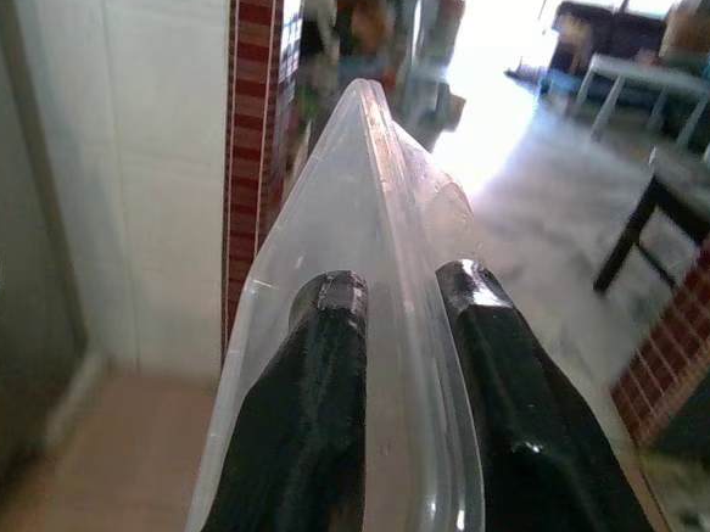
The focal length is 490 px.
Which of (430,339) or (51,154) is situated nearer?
(430,339)

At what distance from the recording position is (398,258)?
0.093m

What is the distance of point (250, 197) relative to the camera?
746 millimetres

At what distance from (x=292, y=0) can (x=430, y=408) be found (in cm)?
69.3

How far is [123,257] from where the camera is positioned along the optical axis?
842mm

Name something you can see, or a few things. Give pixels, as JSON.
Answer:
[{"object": "clear plastic container", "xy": [370, 177]}]

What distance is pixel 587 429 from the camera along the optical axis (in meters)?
0.061

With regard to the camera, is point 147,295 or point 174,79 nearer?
point 174,79

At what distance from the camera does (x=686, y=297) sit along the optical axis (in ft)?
3.067

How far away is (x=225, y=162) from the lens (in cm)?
71.8

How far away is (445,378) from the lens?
7.2cm

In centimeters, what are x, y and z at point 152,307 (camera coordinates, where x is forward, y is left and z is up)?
(89.2, 36.9, -7.5)

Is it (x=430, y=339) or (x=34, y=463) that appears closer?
(x=430, y=339)

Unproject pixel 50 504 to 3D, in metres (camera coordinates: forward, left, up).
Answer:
(0.816, 0.505, -0.396)

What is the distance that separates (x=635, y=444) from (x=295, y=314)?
113.6 cm

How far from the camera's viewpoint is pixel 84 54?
0.648m

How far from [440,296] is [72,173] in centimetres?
83.0

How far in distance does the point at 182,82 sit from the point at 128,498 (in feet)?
2.217
